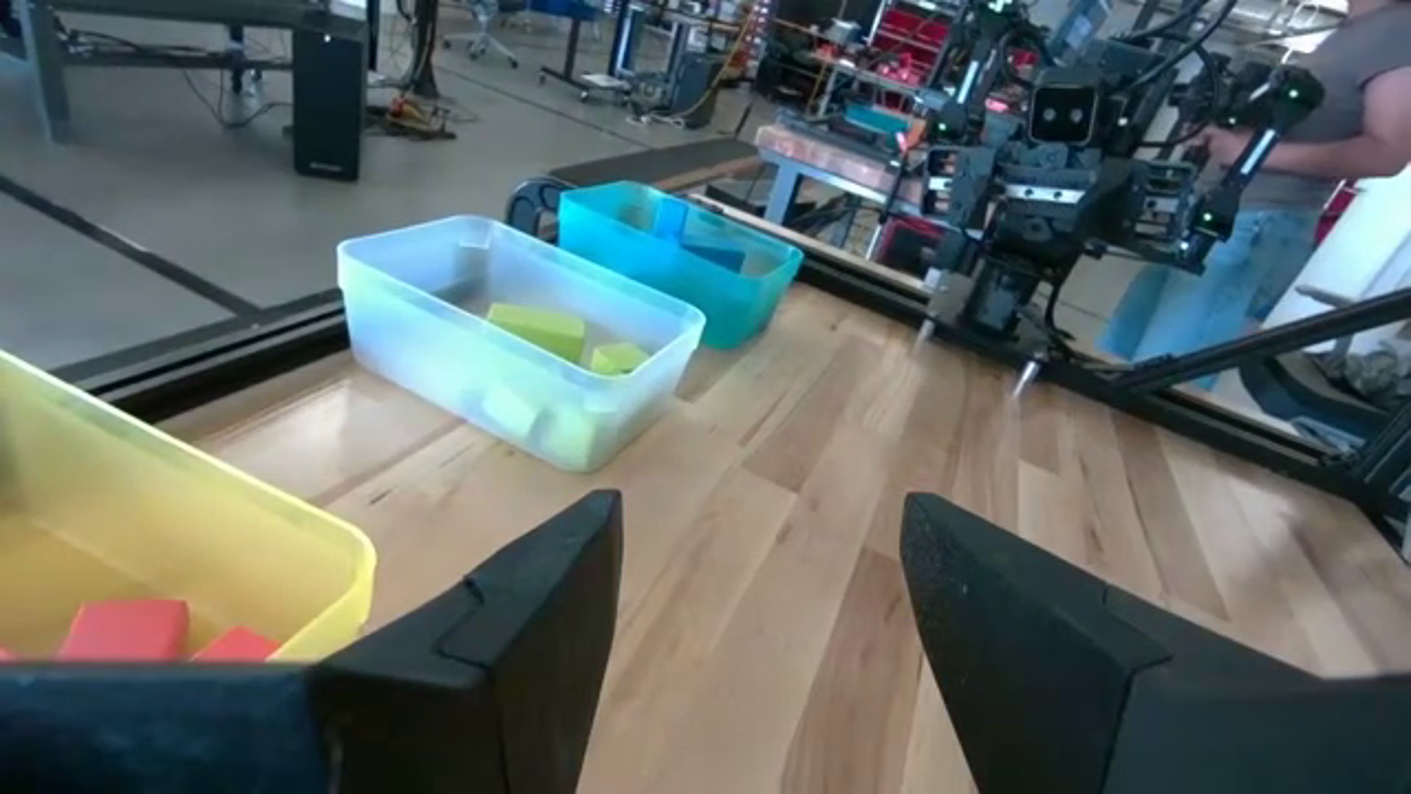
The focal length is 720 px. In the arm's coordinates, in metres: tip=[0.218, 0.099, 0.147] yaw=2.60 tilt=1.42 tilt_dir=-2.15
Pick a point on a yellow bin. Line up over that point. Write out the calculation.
Yellow bin: at (135, 519)
Spot straight below the gripper: below the picture
Offset right in the picture ≈ -0.186 m
Offset up in the picture ≈ 0.113 m
Picture right, in the arm's axes = (cos(yaw), sin(yaw)) = (cos(2.60), sin(2.60)) = (-0.857, 0.516)
Picture up, in the arm's axes = (-sin(yaw), cos(yaw)) = (-0.516, -0.857)
Move = offset right · picture right + offset up · picture up = -0.186 · (-0.857, 0.516) + 0.113 · (-0.516, -0.857) = (0.101, -0.193) m
Goal = tip + move = (0.218, 0.099) + (0.101, -0.193) = (0.319, -0.094) m
Length of the move = √(0.101² + (-0.193)²) = 0.218 m
Lined up before moving (within 0.02 m)? 0.218 ≥ 0.02, so no
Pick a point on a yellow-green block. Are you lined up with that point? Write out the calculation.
Yellow-green block: at (556, 329)
Spot straight below the gripper: below the picture
Offset right in the picture ≈ -0.076 m
Offset up in the picture ≈ 0.326 m
Picture right, in the arm's axes = (cos(yaw), sin(yaw)) = (cos(2.60), sin(2.60)) = (-0.857, 0.516)
Picture up, in the arm's axes = (-sin(yaw), cos(yaw)) = (-0.516, -0.857)
Move = offset right · picture right + offset up · picture up = -0.076 · (-0.857, 0.516) + 0.326 · (-0.516, -0.857) = (-0.103, -0.319) m
Goal = tip + move = (0.218, 0.099) + (-0.103, -0.319) = (0.115, -0.220) m
Length of the move = √((-0.103)² + (-0.319)²) = 0.335 m
Lined up (within 0.02 m)? 0.335 ≥ 0.02, so no
